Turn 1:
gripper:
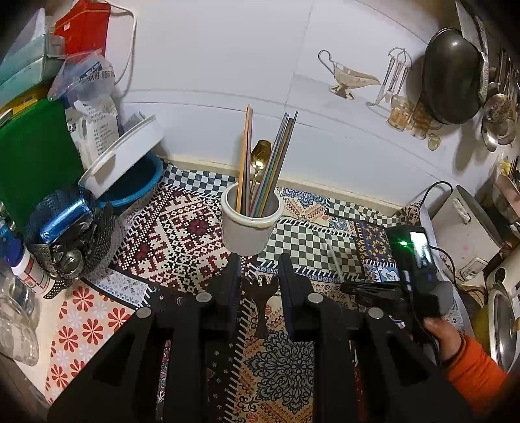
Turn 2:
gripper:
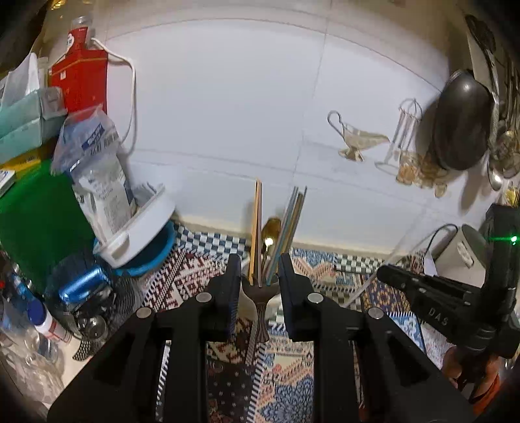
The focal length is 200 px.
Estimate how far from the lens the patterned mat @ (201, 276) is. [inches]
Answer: 15.0
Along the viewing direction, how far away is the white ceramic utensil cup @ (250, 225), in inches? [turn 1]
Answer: 10.4
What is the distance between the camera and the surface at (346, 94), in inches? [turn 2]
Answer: 10.8
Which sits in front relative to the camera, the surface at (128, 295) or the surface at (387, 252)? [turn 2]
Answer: surface at (128, 295)
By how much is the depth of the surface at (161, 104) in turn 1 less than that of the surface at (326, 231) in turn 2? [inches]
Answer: 4.2
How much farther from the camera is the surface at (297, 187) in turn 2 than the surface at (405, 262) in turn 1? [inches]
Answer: 8.4
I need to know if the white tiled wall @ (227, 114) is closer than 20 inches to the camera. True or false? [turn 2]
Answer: true
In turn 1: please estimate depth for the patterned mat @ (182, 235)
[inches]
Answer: 13.0
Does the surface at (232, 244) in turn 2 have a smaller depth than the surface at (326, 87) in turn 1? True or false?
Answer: false
